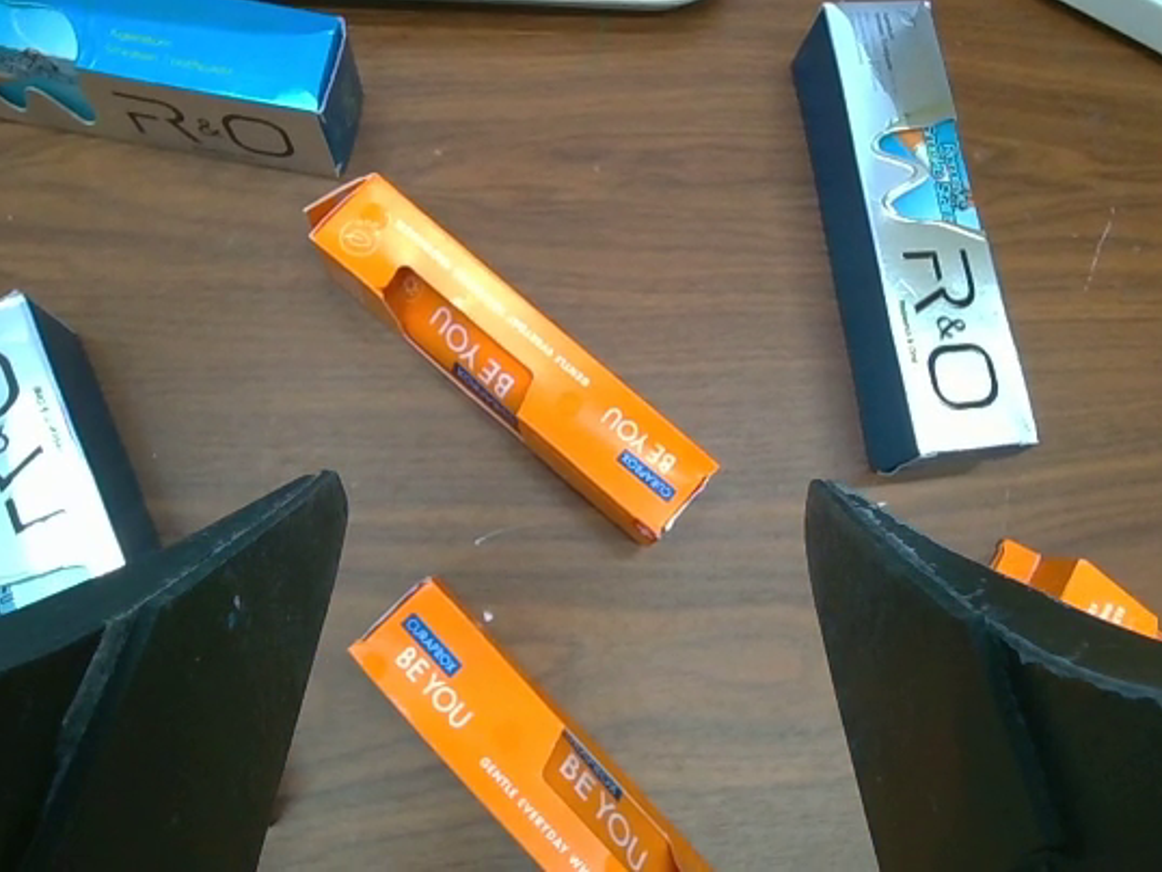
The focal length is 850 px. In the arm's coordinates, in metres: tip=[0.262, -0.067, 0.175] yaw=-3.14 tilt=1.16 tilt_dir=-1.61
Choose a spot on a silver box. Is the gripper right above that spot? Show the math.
Silver box: pixel (31, 503)
Going straight down, the gripper lands at: (543, 568)
Offset right in the image ≈ -0.154 m
Offset up in the image ≈ 0.013 m
Image right, in the arm's axes = (cos(yaw), sin(yaw)) = (cos(-3.14), sin(-3.14)) = (-1.000, -0.002)
Image up, in the arm's axes = (-sin(yaw), cos(yaw)) = (0.002, -1.000)
Move = offset right * image right + offset up * image up = -0.154 * (-1.000, -0.002) + 0.013 * (0.002, -1.000) = (0.154, -0.013) m
Target = tip + move = (0.262, -0.067) + (0.154, -0.013) = (0.416, -0.080) m
Distance to move = sqrt(0.154^2 + (-0.013)^2) = 0.155 m
Lined up (within 0.02 m)? 0.155 >= 0.02, so no
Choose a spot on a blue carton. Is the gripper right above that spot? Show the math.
Blue carton: pixel (22, 39)
Going straight down, the gripper lands at: (543, 568)
Offset right in the image ≈ -0.183 m
Offset up in the image ≈ 0.167 m
Image right, in the arm's axes = (cos(yaw), sin(yaw)) = (cos(-3.14), sin(-3.14)) = (-1.000, -0.002)
Image up, in the arm's axes = (-sin(yaw), cos(yaw)) = (0.002, -1.000)
Move = offset right * image right + offset up * image up = -0.183 * (-1.000, -0.002) + 0.167 * (0.002, -1.000) = (0.183, -0.167) m
Target = tip + move = (0.262, -0.067) + (0.183, -0.167) = (0.445, -0.234) m
Distance to move = sqrt(0.183^2 + (-0.167)^2) = 0.248 m
Lined up (within 0.02 m)? 0.248 >= 0.02, so no
